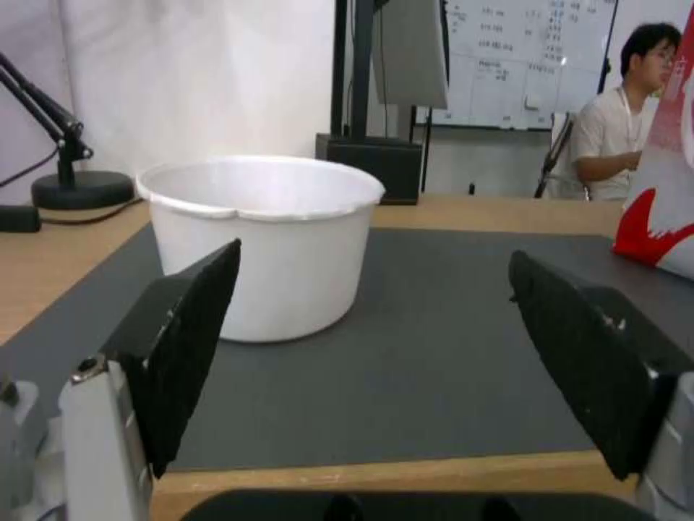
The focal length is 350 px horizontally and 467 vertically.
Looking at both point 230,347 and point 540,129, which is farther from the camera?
point 540,129

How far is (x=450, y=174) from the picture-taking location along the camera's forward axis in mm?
3088

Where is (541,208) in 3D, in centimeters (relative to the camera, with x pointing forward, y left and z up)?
(78.7, -43.3, 8.6)

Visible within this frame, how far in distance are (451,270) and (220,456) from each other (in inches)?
12.93

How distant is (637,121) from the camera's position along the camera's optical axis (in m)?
1.951

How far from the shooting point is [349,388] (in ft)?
0.841

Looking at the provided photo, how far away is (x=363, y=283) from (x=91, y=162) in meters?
0.694

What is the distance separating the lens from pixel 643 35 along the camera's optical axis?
183.8cm

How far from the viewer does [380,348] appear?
0.300m

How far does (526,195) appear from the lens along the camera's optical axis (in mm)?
3229

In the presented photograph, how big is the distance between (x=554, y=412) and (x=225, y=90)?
732 mm

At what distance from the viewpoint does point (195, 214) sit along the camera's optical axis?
0.248 m

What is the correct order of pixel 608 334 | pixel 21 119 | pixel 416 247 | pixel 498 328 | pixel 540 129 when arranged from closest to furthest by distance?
pixel 608 334
pixel 498 328
pixel 416 247
pixel 21 119
pixel 540 129

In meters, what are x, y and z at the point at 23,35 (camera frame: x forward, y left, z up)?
(0.643, 0.594, 0.306)

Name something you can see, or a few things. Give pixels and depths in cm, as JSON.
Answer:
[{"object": "bowl", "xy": [264, 242], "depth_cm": 25.5}]

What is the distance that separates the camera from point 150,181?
0.321 m

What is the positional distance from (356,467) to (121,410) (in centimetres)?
15.8

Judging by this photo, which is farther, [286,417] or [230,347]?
[230,347]
